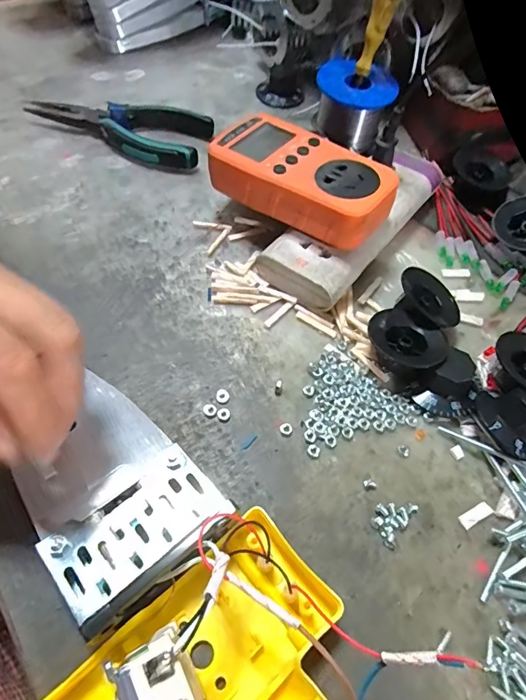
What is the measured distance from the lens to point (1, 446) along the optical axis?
16.0 cm

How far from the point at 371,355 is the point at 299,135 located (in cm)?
16.6

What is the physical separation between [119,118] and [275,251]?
20.6 centimetres

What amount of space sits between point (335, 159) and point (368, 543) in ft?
0.800

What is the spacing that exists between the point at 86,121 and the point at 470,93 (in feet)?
1.155

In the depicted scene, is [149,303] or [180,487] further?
[149,303]

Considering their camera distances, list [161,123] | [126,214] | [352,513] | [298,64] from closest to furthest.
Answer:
[352,513], [126,214], [161,123], [298,64]

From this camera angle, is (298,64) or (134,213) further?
(298,64)

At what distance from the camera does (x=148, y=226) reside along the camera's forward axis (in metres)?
0.334

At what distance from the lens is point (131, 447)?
225 mm

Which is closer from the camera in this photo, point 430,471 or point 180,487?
point 180,487

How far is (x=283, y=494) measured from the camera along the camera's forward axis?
237 millimetres

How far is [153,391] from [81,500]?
0.075m

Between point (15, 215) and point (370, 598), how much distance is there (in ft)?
1.143

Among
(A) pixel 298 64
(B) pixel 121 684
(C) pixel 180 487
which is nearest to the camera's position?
(B) pixel 121 684

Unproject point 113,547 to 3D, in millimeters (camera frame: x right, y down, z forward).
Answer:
(-68, 89, 196)

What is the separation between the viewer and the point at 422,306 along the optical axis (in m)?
0.291

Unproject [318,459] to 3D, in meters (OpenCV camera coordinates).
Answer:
(0.032, 0.063, 0.249)

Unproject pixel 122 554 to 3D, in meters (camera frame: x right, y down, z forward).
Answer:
(-0.063, 0.092, 0.194)

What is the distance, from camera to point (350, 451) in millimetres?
254

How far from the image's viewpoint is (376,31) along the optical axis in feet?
1.081

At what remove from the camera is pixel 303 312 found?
30.1cm

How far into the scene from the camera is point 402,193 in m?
0.329
